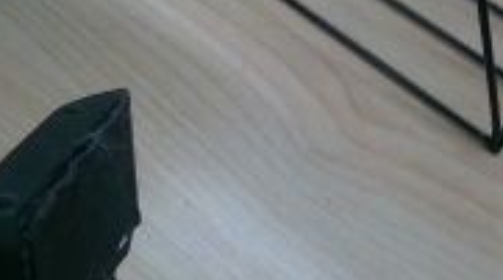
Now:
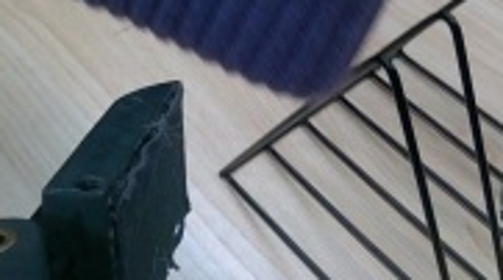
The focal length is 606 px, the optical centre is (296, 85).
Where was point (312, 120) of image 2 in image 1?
out of view
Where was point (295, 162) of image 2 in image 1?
out of view
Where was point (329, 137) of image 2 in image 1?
out of view
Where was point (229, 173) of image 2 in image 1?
out of view
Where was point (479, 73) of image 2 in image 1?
out of view
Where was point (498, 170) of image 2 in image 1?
out of view
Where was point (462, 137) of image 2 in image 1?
out of view
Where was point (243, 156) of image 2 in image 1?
out of view
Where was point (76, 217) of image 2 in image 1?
on the gripper
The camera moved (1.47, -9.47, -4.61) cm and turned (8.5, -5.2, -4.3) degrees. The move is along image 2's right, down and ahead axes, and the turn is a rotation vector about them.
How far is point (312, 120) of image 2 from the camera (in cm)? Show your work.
Match in image 1: out of view, so can't triangulate
Depth ≈ 39.2 cm
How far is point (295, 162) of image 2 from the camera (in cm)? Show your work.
Match in image 1: out of view, so can't triangulate
Depth ≈ 37.1 cm
